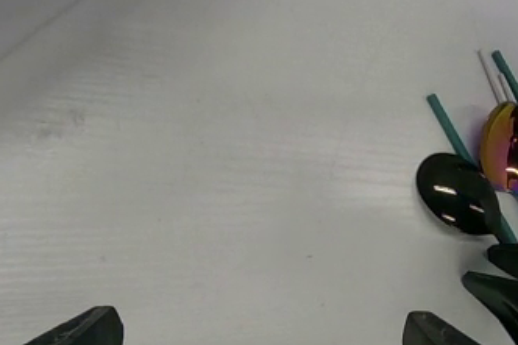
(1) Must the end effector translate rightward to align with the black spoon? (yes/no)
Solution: Yes
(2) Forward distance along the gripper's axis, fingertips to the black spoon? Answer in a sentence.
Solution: The along-axis distance from the fingertips to the black spoon works out to 6.0 inches.
